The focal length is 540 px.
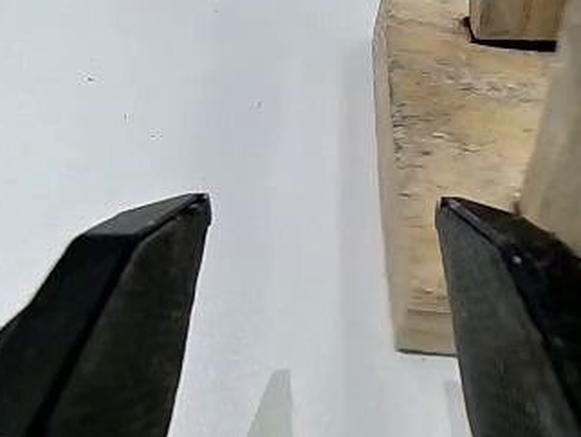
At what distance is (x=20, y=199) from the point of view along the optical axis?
167 millimetres

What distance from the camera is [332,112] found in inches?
7.80

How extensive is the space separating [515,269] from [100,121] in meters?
0.156

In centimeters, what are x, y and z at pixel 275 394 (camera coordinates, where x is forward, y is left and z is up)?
(13.6, 0.3, -4.2)

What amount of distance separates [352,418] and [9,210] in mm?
112

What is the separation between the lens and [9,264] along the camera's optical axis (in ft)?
0.506

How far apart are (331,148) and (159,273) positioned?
0.377 feet

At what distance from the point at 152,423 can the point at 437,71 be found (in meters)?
0.146

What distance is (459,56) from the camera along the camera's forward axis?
18.7 centimetres

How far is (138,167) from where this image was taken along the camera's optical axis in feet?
0.578

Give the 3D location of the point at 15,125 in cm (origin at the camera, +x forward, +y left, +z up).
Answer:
(18.4, 8.9, 3.1)

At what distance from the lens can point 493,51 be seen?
190mm

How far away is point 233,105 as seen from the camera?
19.7cm

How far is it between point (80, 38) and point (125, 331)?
176mm

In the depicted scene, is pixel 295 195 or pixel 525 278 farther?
pixel 295 195

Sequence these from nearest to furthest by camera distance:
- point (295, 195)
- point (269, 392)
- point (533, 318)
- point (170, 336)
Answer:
point (533, 318)
point (170, 336)
point (269, 392)
point (295, 195)

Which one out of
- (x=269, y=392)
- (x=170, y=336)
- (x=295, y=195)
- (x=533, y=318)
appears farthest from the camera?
(x=295, y=195)

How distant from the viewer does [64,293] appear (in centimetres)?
6.8

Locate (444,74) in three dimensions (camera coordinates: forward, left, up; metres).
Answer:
(0.180, -0.053, 0.049)

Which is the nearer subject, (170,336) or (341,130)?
(170,336)

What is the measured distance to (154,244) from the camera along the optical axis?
0.079 meters

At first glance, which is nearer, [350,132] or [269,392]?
[269,392]

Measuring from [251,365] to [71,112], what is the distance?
108 mm
